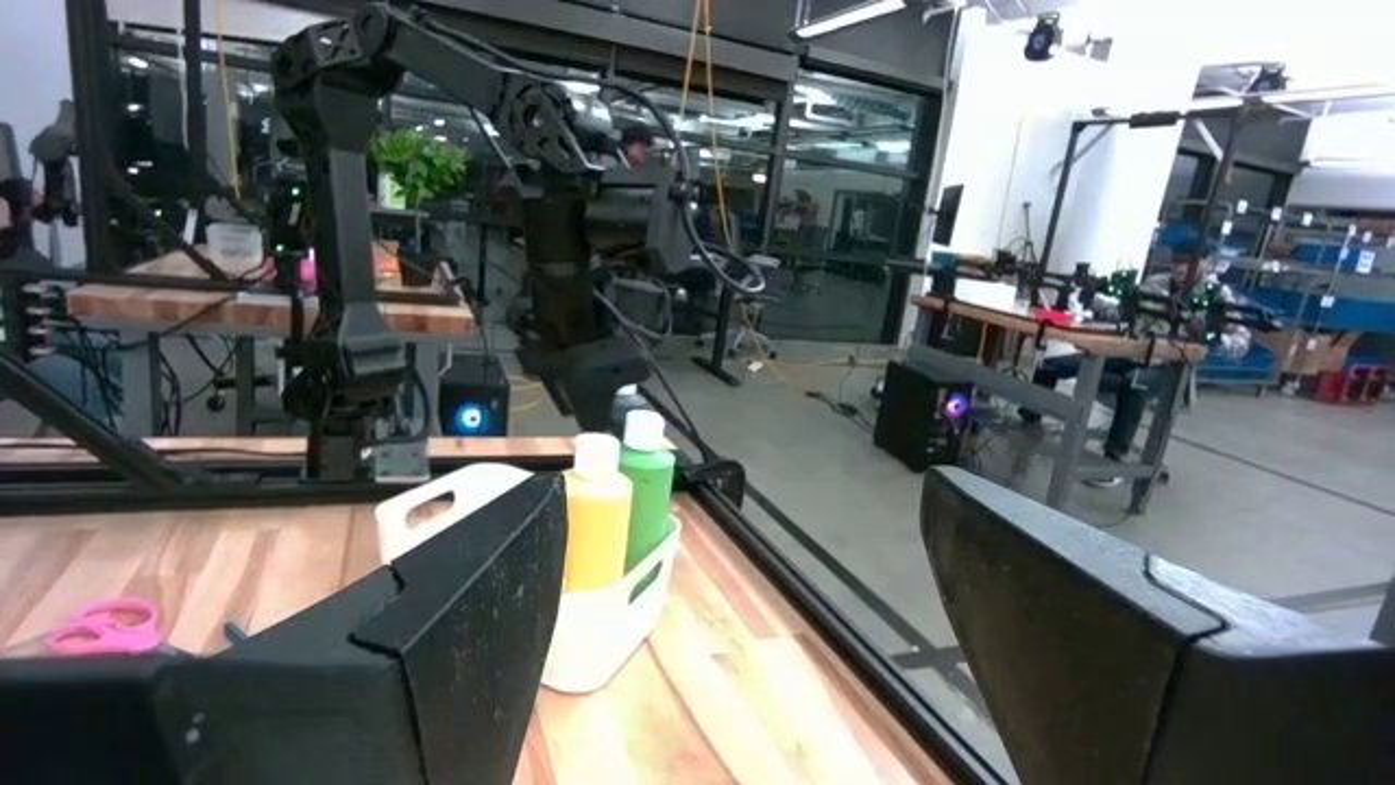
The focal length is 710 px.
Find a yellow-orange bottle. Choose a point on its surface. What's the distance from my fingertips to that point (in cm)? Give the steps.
Where the fingertips would meet: pixel (764, 514), depth ≈ 10.9 cm
Yellow-orange bottle: pixel (598, 487), depth ≈ 43.5 cm
Forward = object depth - fingertip depth = 43.5 - 10.9 = 32.6 cm
Right of the fingertips ≈ -7.0 cm
Down from the fingertips ≈ 3.9 cm
Straight-line distance = √(forward² + right² + down²) = √(32.6² + (-7.0)² + 3.9²) = 33.6 cm
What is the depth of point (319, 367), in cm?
63.8
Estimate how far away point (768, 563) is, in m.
0.654
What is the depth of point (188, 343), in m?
1.840
